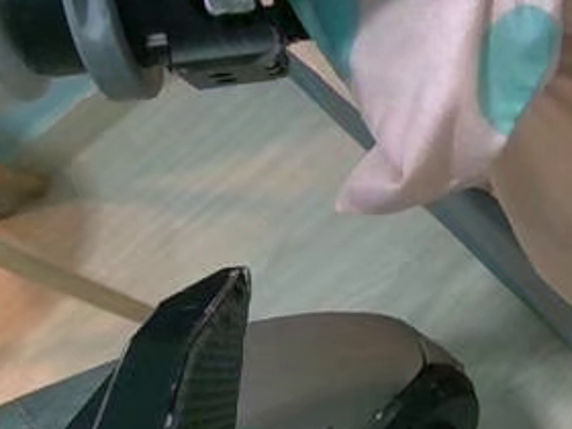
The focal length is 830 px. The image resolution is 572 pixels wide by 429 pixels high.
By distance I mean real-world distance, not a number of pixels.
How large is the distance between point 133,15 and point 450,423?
1.036ft

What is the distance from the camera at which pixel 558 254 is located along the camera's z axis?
16.52 inches

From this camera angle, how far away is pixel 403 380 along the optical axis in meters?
0.418

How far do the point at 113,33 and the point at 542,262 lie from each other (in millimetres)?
328

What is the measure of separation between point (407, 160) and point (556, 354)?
547 millimetres

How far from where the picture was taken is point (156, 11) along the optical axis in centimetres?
19.7

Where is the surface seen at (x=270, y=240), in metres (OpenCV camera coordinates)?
(-0.016, 0.028, 0.950)

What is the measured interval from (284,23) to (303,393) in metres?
0.201

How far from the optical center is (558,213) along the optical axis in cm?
37.7

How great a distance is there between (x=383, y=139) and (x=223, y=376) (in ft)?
0.337

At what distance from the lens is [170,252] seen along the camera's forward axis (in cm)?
104.0

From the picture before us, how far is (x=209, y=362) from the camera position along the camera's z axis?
0.306 feet

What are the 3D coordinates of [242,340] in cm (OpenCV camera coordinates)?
(-0.5, 1.6, 11.0)

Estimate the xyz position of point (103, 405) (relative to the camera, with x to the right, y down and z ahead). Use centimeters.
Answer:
(-1.7, 1.8, 8.3)

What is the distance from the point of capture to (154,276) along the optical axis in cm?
102.9

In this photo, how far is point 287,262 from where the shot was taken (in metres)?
0.914

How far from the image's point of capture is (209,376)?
9.3cm
